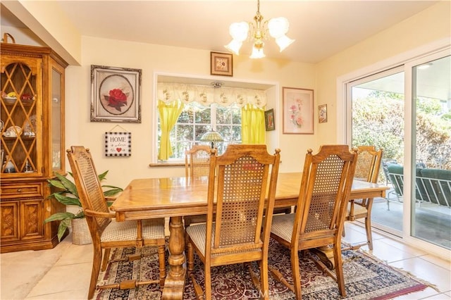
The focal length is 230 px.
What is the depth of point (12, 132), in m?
2.381
